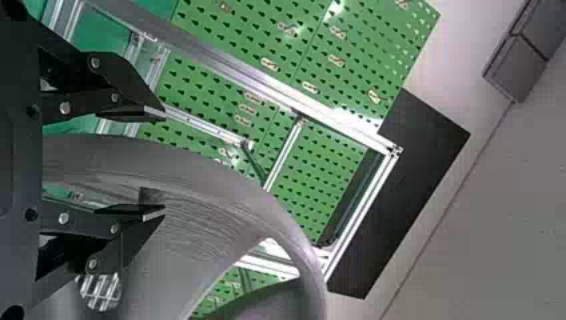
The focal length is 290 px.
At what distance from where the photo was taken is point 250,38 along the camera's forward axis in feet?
3.61

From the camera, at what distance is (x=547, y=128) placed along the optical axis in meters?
1.55

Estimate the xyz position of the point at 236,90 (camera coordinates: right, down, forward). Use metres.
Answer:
(-0.179, -0.286, 1.142)

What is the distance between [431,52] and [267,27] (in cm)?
88.2

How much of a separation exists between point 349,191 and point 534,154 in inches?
41.59

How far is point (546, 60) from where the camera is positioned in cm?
163.1

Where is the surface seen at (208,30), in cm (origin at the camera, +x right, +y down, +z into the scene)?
(-26.9, -48.6, 105.4)

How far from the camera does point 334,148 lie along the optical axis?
134.2 cm

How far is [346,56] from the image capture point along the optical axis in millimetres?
1230

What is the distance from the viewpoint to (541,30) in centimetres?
155.2

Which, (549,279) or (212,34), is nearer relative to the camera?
(212,34)

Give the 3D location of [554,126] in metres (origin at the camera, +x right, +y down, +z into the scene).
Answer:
(1.466, -0.195, 1.537)

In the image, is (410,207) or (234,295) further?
(410,207)

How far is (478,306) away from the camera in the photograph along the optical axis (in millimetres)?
1567

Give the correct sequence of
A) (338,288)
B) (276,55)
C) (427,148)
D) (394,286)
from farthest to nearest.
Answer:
(394,286) > (338,288) > (427,148) > (276,55)

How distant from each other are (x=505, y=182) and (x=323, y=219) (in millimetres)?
1101

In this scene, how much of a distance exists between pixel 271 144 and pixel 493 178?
1377 mm

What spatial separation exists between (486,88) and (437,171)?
1.760 feet

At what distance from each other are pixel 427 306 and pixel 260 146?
148.3cm

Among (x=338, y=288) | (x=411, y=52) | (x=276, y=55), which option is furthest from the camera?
(x=338, y=288)

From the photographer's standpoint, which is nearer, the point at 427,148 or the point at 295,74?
the point at 295,74

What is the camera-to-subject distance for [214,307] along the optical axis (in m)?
1.42

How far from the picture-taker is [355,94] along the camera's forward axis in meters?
1.29
